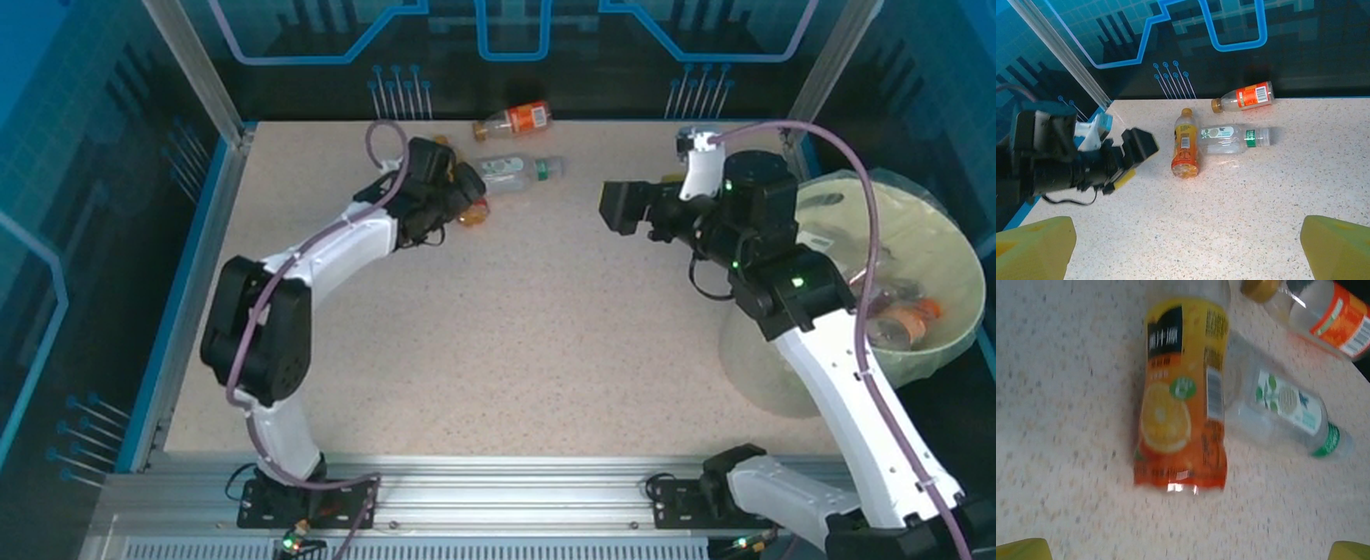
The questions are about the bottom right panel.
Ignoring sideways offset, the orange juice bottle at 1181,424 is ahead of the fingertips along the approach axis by 9.4 centimetres.
